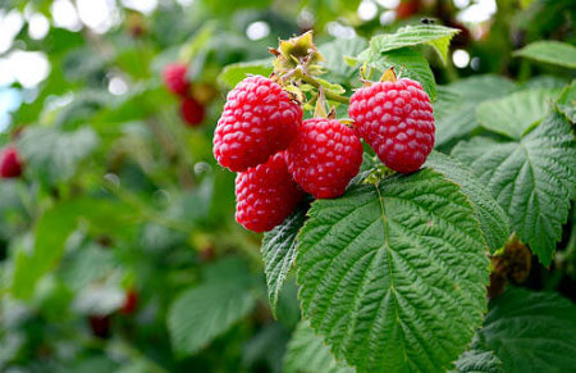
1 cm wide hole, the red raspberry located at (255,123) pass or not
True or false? false
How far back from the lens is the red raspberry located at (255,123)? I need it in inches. 7.0 in
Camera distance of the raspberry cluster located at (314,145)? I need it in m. 0.177 m
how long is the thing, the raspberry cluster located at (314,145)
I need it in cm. 5.0 cm
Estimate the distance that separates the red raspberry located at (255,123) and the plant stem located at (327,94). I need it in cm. 2.5 cm
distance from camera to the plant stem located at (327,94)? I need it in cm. 19.5 cm
